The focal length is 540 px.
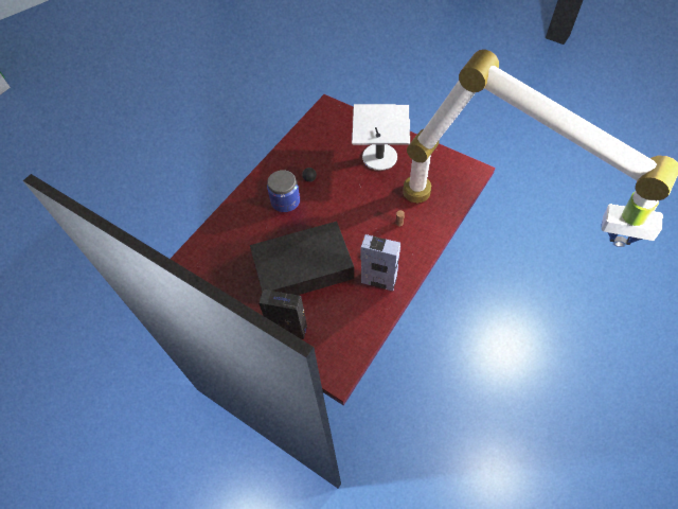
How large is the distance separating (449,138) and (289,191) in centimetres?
144.4

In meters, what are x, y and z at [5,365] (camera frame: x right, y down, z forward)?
(-1.327, 0.441, 2.146)

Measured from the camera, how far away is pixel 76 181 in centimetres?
263.6

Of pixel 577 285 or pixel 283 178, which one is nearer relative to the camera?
pixel 283 178

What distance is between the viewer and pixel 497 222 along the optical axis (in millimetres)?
2420

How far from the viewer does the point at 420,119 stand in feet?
9.095

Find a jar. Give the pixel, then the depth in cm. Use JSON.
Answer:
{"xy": [283, 191], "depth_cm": 148.4}

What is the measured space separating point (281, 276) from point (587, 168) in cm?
184.0

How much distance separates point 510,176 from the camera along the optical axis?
255.4 centimetres

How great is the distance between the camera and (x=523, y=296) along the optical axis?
222.2 cm

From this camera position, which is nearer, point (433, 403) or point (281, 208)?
point (281, 208)

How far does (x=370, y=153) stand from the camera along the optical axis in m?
1.661

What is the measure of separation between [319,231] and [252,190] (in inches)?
11.57

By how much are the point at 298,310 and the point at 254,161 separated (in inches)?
62.37

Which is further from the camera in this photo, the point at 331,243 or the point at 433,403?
the point at 433,403

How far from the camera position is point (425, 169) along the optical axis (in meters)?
1.464

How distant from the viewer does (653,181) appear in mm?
1032

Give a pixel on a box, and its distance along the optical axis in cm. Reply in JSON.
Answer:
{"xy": [379, 262], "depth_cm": 131.4}

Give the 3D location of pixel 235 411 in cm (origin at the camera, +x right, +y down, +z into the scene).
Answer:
(-36.0, 54.8, 187.7)
